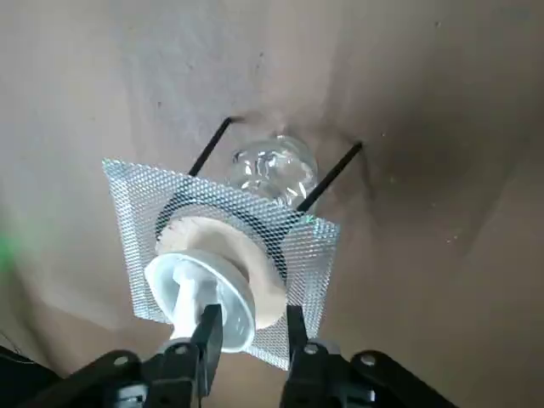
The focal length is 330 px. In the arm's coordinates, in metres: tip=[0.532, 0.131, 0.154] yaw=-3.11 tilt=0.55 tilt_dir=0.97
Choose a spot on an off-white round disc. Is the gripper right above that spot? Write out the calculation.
Off-white round disc: at (264, 286)
Spot straight below the gripper: (255, 320)
Gap right in the image ≈ 0.000 m
Gap up in the image ≈ 0.010 m
Image right, in the arm's axes = (cos(yaw), sin(yaw)) = (cos(-3.11), sin(-3.11)) = (-1.000, -0.032)
Image up, in the arm's axes = (-sin(yaw), cos(yaw)) = (0.032, -1.000)
Move = gap right × image right + gap up × image up = 0.000 × (-1.000, -0.032) + 0.010 × (0.032, -1.000) = (0.000, -0.010) m
Goal = tip + move = (0.532, 0.131) + (0.000, -0.010) = (0.532, 0.121) m
Distance to move = √(0.000² + (-0.010)²) = 0.010 m
Lined up (within 0.02 m)? 0.010 < 0.02, so yes
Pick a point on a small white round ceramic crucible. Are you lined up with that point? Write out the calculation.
Small white round ceramic crucible: at (229, 316)
Spot straight below the gripper: (255, 320)
Gap right in the image ≈ -0.012 m
Gap up in the image ≈ 0.000 m
Image right, in the arm's axes = (cos(yaw), sin(yaw)) = (cos(-3.11), sin(-3.11)) = (-1.000, -0.032)
Image up, in the arm's axes = (-sin(yaw), cos(yaw)) = (0.032, -1.000)
Move = gap right × image right + gap up × image up = -0.012 × (-1.000, -0.032) + 0.000 × (0.032, -1.000) = (0.012, 0.000) m
Goal = tip + move = (0.532, 0.131) + (0.012, 0.000) = (0.544, 0.131) m
Distance to move = √(0.012² + 0.000²) = 0.012 m
Lined up (within 0.02 m)? 0.012 < 0.02, so yes
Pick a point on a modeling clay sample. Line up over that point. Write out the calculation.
Modeling clay sample: at (186, 308)
Spot straight below the gripper: (255, 320)
Gap right in the image ≈ -0.029 m
Gap up in the image ≈ 0.010 m
Image right, in the arm's axes = (cos(yaw), sin(yaw)) = (cos(-3.11), sin(-3.11)) = (-1.000, -0.032)
Image up, in the arm's axes = (-sin(yaw), cos(yaw)) = (0.032, -1.000)
Move = gap right × image right + gap up × image up = -0.029 × (-1.000, -0.032) + 0.010 × (0.032, -1.000) = (0.029, -0.009) m
Goal = tip + move = (0.532, 0.131) + (0.029, -0.009) = (0.561, 0.122) m
Distance to move = √(0.029² + (-0.009)²) = 0.030 m
Lined up before moving (within 0.02 m)? 0.030 ≥ 0.02, so no
